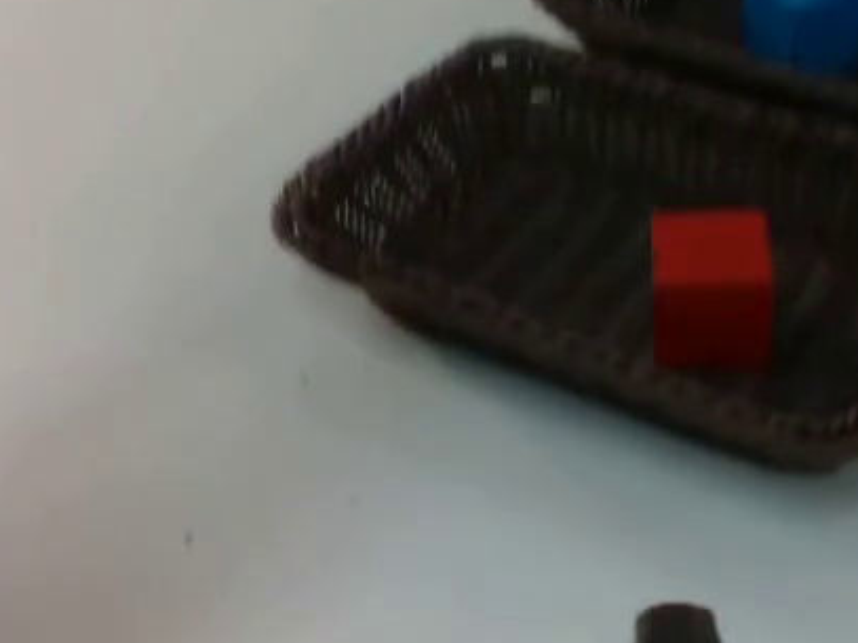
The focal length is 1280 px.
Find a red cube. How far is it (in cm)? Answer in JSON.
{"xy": [711, 254], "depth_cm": 53.2}
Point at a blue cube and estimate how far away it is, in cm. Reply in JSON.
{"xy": [804, 1], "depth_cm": 66.6}
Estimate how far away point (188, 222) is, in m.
0.66
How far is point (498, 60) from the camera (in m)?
0.66
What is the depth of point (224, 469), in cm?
53.7
